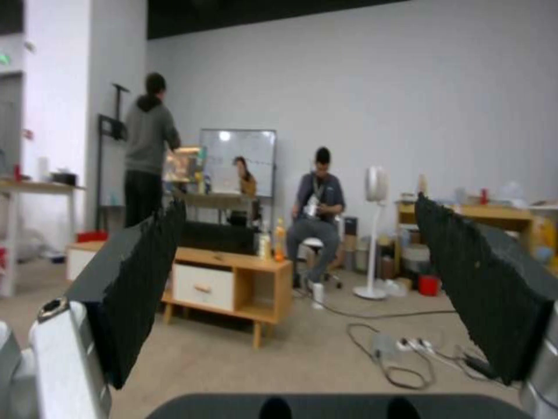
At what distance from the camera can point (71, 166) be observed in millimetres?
3919

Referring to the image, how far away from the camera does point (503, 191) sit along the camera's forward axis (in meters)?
3.487

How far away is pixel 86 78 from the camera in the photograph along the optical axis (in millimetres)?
3826

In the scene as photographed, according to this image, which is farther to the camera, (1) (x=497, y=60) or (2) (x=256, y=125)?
(2) (x=256, y=125)

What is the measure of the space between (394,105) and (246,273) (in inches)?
139.21

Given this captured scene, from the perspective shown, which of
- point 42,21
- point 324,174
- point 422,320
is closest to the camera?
point 422,320

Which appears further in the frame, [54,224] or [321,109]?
[321,109]

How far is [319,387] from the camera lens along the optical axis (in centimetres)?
139.5

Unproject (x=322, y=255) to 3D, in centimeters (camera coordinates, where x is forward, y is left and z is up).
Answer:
(294.9, -43.3, -36.4)

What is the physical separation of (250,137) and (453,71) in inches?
128.18

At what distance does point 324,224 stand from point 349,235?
116.4 centimetres

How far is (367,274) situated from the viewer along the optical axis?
3.782 m

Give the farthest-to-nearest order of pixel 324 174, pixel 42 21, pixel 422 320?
1. pixel 42 21
2. pixel 324 174
3. pixel 422 320

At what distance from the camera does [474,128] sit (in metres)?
4.036

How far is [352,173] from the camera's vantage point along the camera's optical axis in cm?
459.3

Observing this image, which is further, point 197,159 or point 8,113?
point 8,113

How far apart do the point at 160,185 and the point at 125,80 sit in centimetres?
234.6

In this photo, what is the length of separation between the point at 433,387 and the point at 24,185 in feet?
10.748

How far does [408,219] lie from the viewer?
3.751 metres

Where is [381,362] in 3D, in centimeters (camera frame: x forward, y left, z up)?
(165.9, -59.3, -67.8)

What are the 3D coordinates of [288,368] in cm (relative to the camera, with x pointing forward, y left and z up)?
(154.0, -4.3, -65.2)

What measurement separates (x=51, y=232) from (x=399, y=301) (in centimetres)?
432.3

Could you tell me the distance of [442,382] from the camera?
1492 mm
